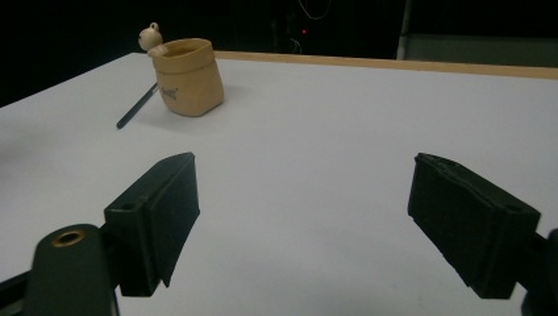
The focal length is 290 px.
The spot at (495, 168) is 0 inches above the table.
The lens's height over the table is 6 inches.
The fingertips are 3 inches off the table.
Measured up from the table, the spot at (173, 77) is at 2 inches.
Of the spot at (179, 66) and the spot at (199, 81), the spot at (179, 66) is higher.
